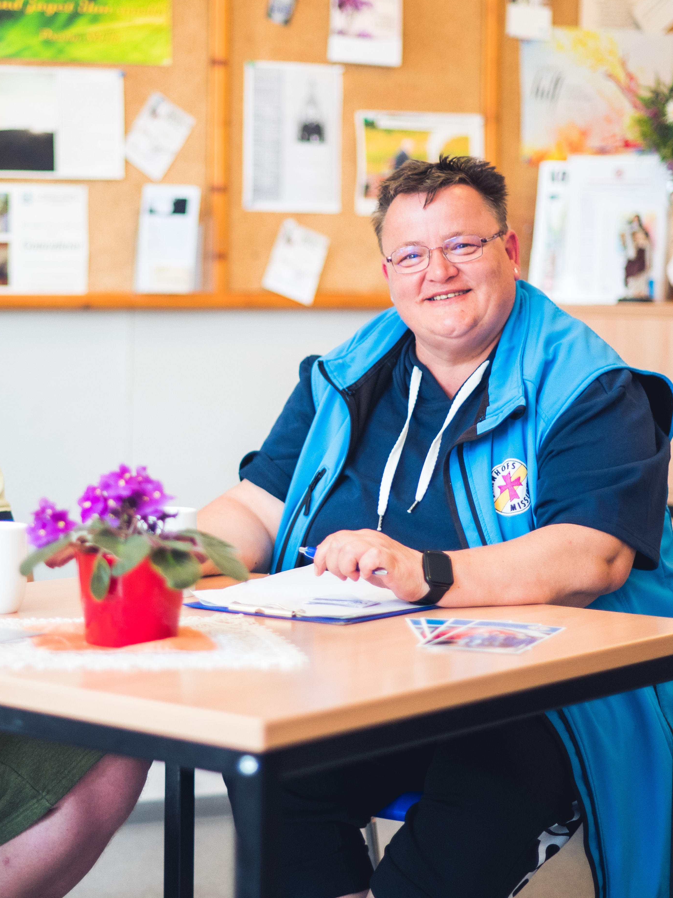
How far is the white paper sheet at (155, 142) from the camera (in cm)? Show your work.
Endpoints: (176, 105), (136, 167)
Actual size ≈ 17.5 cm
Size in pixels = √((176 - 136)² + (167 - 105)²) = 74 px
Focal length ≈ 1270 px
Distance = focal length · actual size / size in pixels = 1270 · 17.5 / 74 = 300.3 cm
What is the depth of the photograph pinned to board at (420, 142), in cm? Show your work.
Endpoints: (356, 154), (483, 154)
Actual size ≈ 32.1 cm
Size in pixels = 483 - 356 = 127 px
Distance = focal length · actual size / size in pixels = 1270 · 32.1 / 127 = 321.0 cm
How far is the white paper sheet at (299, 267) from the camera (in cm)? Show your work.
Endpoints: (307, 228), (285, 296)
Actual size ≈ 17.8 cm
Size in pixels = √((307 - 285)² + (296 - 228)²) = 71 px
Distance = focal length · actual size / size in pixels = 1270 · 17.8 / 71 = 318.4 cm
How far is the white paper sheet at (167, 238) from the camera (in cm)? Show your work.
Endpoints: (170, 184), (166, 292)
Actual size ≈ 25.9 cm
Size in pixels = √((170 - 166)² + (292 - 184)²) = 108 px
Distance = focal length · actual size / size in pixels = 1270 · 25.9 / 108 = 304.6 cm
